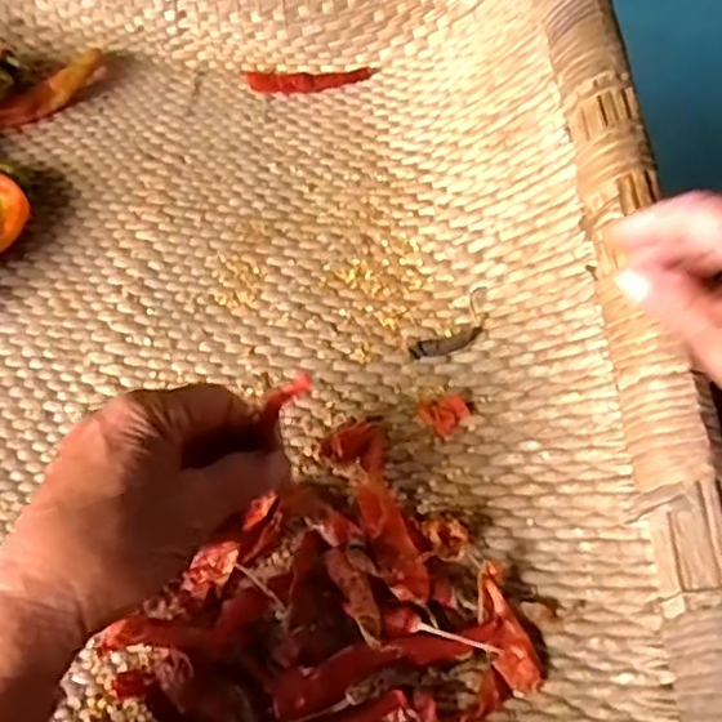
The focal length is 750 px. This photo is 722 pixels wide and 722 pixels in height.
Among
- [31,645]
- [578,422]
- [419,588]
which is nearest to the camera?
[31,645]

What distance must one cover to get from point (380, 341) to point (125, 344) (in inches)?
5.91

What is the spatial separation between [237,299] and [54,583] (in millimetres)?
255

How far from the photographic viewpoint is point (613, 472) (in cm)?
37.4

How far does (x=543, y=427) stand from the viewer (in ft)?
1.32

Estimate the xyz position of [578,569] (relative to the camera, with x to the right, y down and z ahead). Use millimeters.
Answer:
(106, 102, 365)

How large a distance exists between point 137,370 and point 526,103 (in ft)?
1.01

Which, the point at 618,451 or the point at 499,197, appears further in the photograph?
the point at 499,197

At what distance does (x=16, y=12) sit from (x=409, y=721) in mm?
569

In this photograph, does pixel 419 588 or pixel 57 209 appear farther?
pixel 57 209

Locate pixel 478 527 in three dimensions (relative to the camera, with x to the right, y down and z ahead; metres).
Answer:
(0.061, 0.087, 0.388)

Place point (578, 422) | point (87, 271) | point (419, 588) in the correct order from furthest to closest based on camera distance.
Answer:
point (87, 271)
point (578, 422)
point (419, 588)

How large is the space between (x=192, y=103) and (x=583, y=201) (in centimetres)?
31.0

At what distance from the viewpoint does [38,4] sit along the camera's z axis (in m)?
0.56

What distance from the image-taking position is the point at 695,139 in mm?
1835

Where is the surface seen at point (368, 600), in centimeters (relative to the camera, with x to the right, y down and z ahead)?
(0.3, 11.0, 34.3)

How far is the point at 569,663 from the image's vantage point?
0.35 metres

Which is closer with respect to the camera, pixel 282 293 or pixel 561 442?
pixel 561 442

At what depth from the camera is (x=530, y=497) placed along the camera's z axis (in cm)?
39.0

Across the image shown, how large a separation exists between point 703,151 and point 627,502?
1.73 m

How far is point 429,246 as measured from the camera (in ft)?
1.64

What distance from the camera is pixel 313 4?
560mm

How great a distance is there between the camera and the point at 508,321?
0.45m
